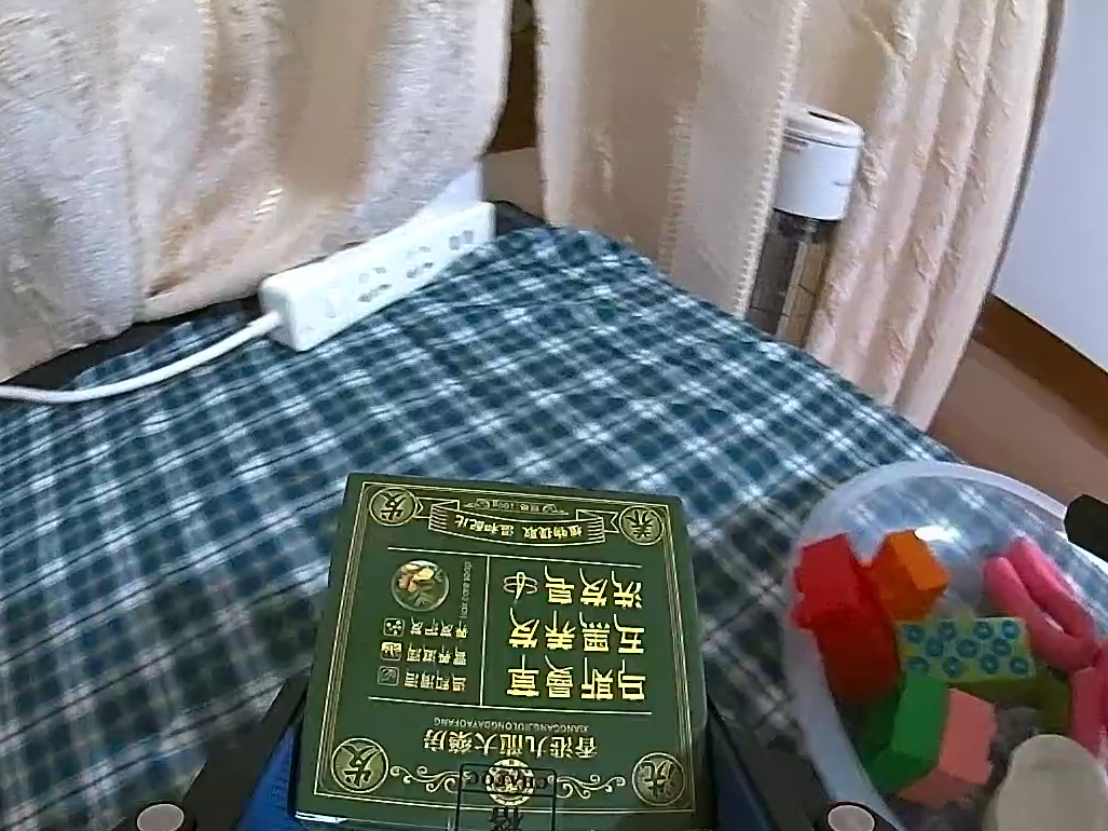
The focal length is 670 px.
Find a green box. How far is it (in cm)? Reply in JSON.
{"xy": [510, 662], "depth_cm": 10.6}
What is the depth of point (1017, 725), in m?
0.205
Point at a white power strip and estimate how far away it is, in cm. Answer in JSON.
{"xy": [380, 274], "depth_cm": 40.7}
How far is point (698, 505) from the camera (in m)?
0.294
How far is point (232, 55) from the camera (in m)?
0.332
